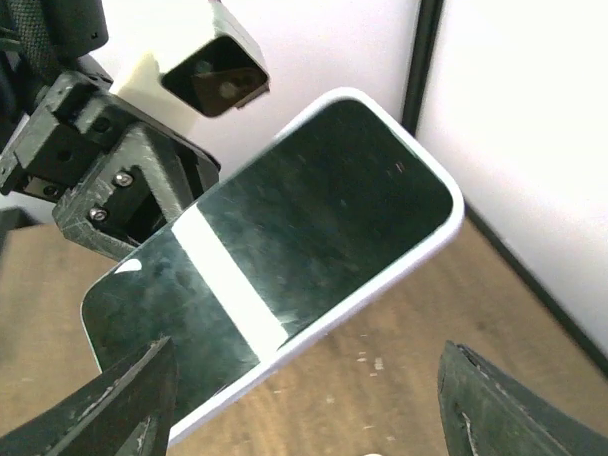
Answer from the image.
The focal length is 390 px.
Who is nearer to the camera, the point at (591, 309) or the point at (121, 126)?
From the camera's viewpoint, the closer of the point at (591, 309) and the point at (121, 126) is the point at (121, 126).
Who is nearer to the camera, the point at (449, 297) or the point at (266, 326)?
From the camera's viewpoint, the closer of the point at (449, 297) and the point at (266, 326) is the point at (266, 326).
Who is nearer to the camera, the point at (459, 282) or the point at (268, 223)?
From the camera's viewpoint, the closer of the point at (459, 282) and the point at (268, 223) is the point at (268, 223).
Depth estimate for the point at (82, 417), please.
From where the picture was taken, the point at (82, 417) is about 2.5 inches away.
